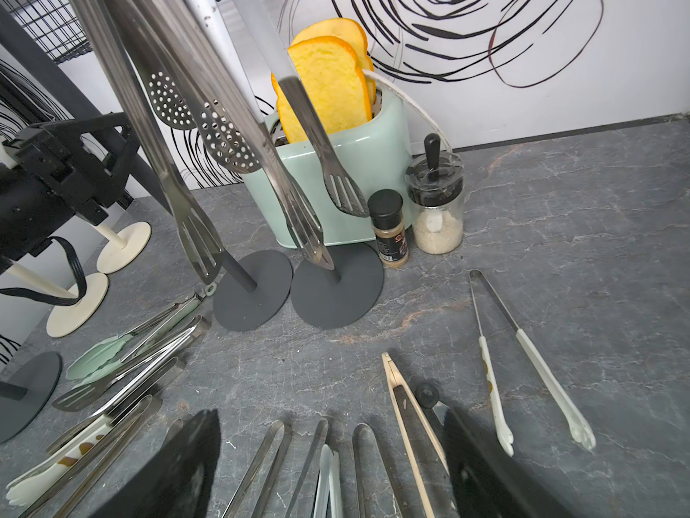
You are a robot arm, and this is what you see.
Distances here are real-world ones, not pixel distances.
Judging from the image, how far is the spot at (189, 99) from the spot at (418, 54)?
Just about 39 centimeters.

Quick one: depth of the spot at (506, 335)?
It's roughly 32 centimeters from the lens.

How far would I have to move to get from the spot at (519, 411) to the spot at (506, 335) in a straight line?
Estimated: 7 centimeters.

